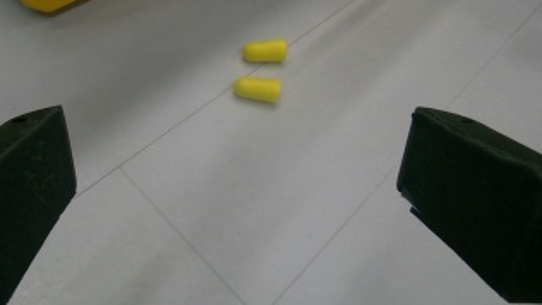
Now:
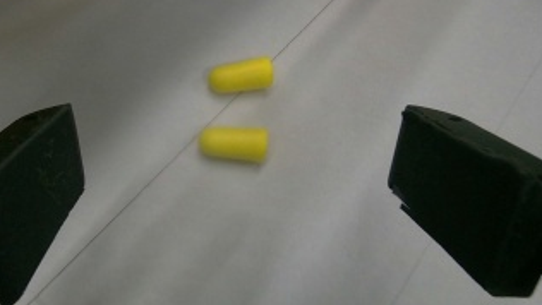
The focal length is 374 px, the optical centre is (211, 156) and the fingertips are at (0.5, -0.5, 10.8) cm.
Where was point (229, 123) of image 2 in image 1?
[255, 77]
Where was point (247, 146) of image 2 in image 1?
[267, 89]
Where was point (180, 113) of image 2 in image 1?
[221, 72]
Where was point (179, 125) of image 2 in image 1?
[220, 77]
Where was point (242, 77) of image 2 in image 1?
[266, 51]
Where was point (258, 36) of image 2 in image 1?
[279, 31]
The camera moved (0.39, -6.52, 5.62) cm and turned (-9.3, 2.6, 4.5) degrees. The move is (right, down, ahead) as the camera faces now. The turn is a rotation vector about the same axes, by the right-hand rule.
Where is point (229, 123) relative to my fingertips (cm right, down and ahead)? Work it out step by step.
Same point in image 1: (255, 77)
Lens distortion: small
With the camera's turn undone = (255, 77) rotated by (9.3, -2.6, -4.5) degrees = (231, 8)
Disparity in y = 8 - 123 = -115 px
Pixels from centre = 8 - 156 = -148 px
Depth = (focal length × move down - pixels from centre × move ahead) / disparity = (374 × (-6.52) - (-148) × 5.62) / (-115) = (-2438.48 - (-831.76)) / (-115) = -1606.72 / (-115) = 14.0 cm
Right of the camera = (x - centre x) × depth / focal length = (229 - 211) × 14.0 / 374 = 0.7 cm
Down from the camera = (y - centre y) × depth / focal length = (123 - 156) × 14.0 / 374 = -1.2 cm
Offset = (right, down, depth) - fingertips = (0.7, -1.2, 14.0) - (0.5, -0.5, 10.8) = (0.2, -0.7, 3.2) cm
Between the fingers? no
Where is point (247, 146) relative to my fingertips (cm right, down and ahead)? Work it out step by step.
Same point in image 1: (267, 89)
Lens distortion: small
With the camera's turn undone = (267, 89) rotated by (9.3, -2.6, -4.5) degrees = (244, 21)
Disparity in y = 21 - 146 = -125 px
Pixels from centre = 21 - 156 = -135 px
Depth = (focal length × move down - pixels from centre × move ahead) / disparity = (374 × (-6.52) - (-135) × 5.62) / (-125) = (-2438.48 - (-758.7)) / (-125) = -1679.78 / (-125) = 13.4 cm
Right of the camera = (x - centre x) × depth / focal length = (247 - 211) × 13.4 / 374 = 1.3 cm
Down from the camera = (y - centre y) × depth / focal length = (146 - 156) × 13.4 / 374 = -0.4 cm
Offset = (right, down, depth) - fingertips = (1.3, -0.4, 13.4) - (0.5, -0.5, 10.8) = (0.8, 0.1, 2.6) cm
Between the fingers? no
